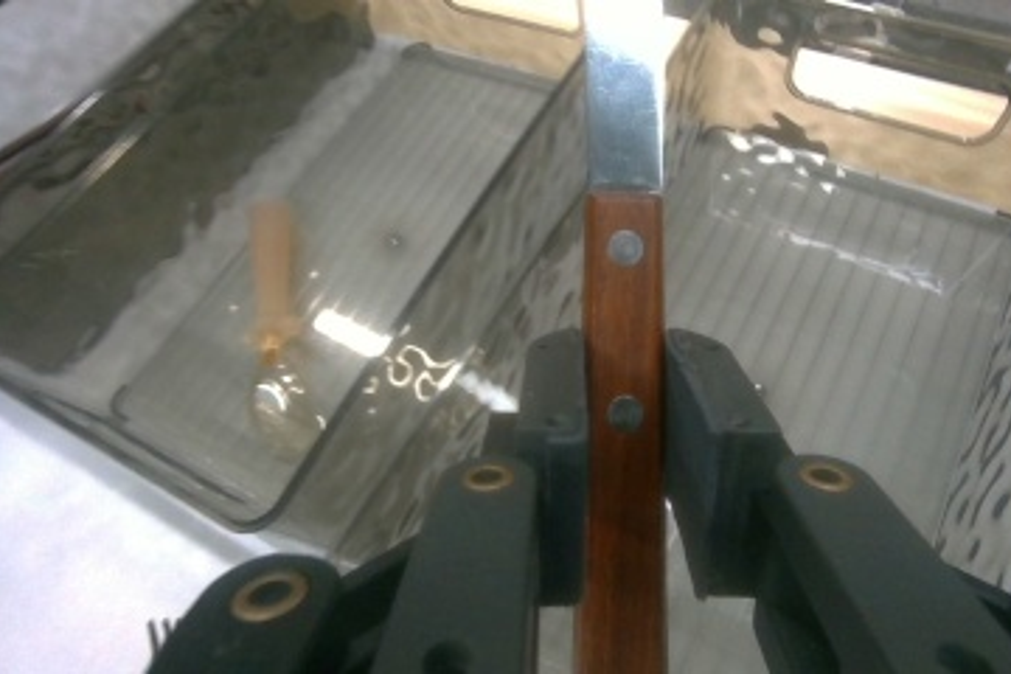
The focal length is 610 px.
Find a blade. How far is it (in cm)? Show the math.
Pixel: (624, 54)
Endpoints: (588, 95), (661, 95)
Span in the image = 661 - 588 = 73 px
Actual span ≈ 1.1 cm
Depth = focal length · actual span / span in the image = 610 · 1.1 / 73 = 9.2 cm
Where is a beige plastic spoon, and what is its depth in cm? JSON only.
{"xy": [287, 417], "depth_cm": 25.5}
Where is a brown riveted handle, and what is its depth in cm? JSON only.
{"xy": [622, 610], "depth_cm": 8.4}
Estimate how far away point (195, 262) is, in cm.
28.4
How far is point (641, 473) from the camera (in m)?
0.087
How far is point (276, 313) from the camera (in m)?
0.265
